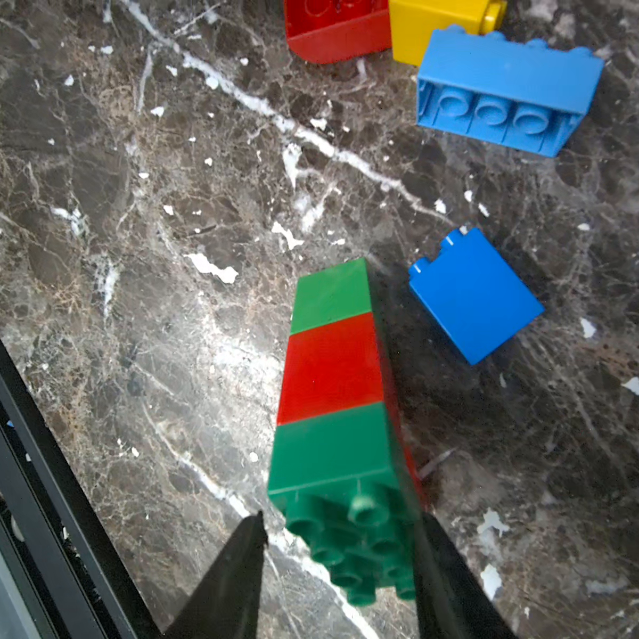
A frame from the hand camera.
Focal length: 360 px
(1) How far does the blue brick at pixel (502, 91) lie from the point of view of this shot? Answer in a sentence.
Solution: Looking through the camera, the blue brick at pixel (502, 91) is about 13.6 centimetres away.
